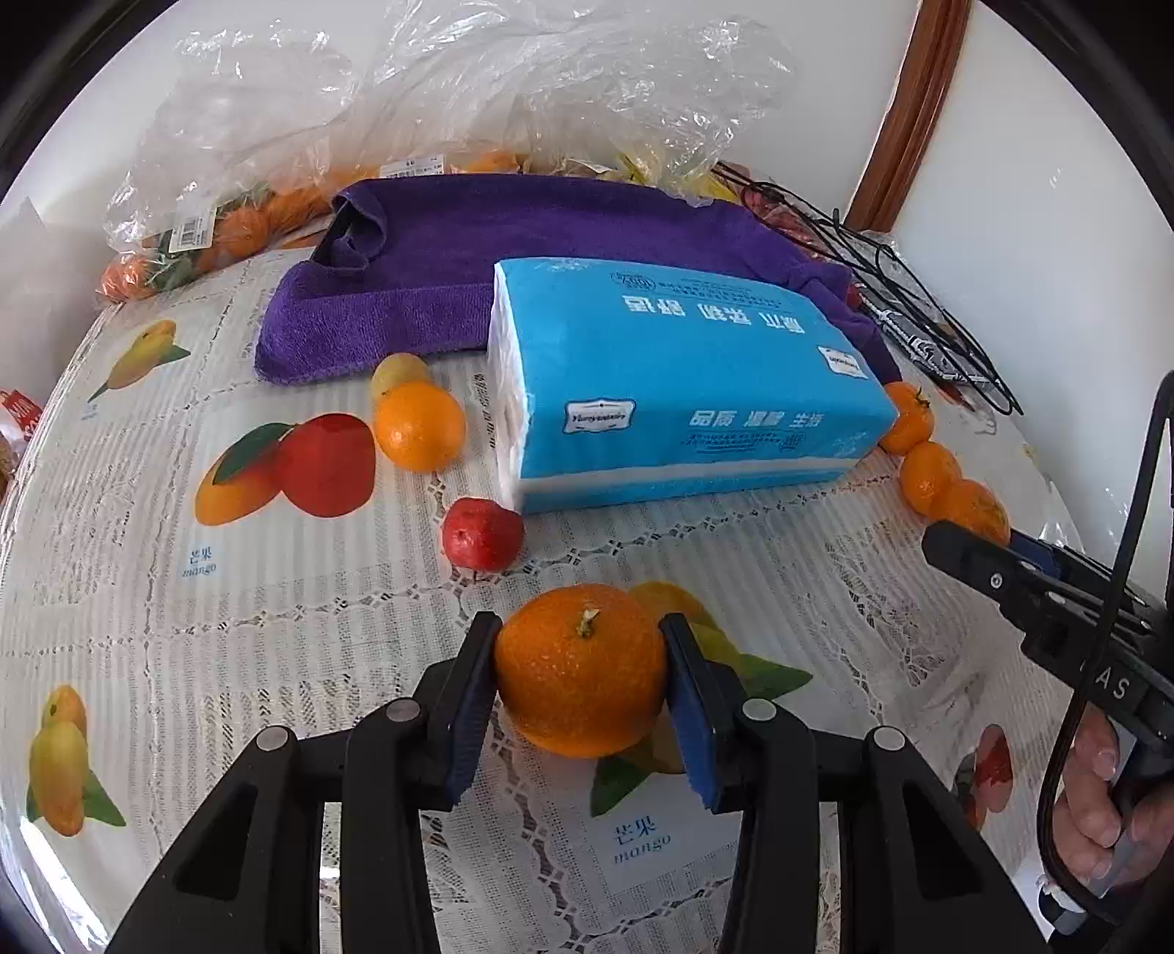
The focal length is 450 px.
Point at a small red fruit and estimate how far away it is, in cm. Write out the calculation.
Pixel: (478, 531)
Opposite edges: (442, 529), (522, 540)
Size in pixels = √((522 - 442)² + (540 - 529)²) = 81 px
Physical size ≈ 2.4 cm
Distance = focal length · physical size / size in pixels = 450 · 2.4 / 81 = 13.3 cm
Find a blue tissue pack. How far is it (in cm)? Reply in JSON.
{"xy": [637, 382], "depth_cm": 11.9}
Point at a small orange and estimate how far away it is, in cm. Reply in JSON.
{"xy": [931, 468], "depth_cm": 18.4}
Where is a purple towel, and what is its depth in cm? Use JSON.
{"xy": [401, 273], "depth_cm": 22.9}
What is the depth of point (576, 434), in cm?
12.1
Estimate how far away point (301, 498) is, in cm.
14.4
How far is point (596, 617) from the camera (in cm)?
9.3
